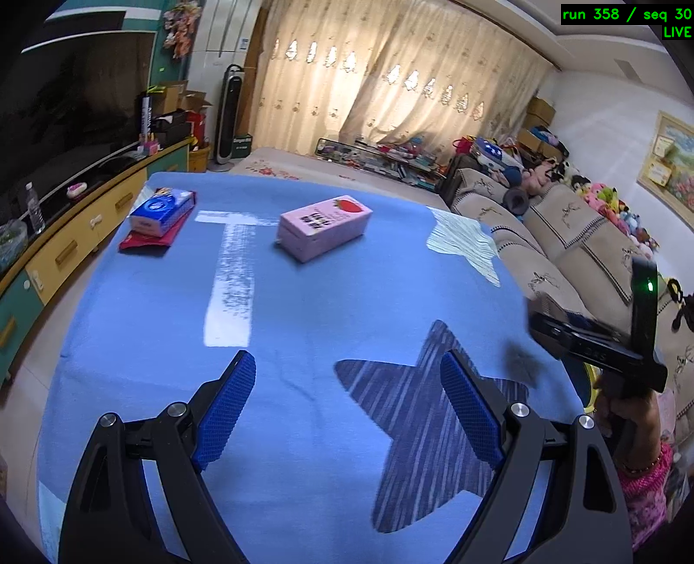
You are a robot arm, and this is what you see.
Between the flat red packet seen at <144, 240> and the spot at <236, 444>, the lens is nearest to the spot at <236, 444>.
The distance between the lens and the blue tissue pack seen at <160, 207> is 24.7 cm.
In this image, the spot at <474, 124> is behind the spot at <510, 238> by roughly 82.7 cm.
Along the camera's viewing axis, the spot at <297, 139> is 243.0 cm out.
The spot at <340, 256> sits 31.9 cm from the camera.
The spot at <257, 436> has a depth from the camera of 15.3 cm.
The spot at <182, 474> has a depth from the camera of 4.4 cm.
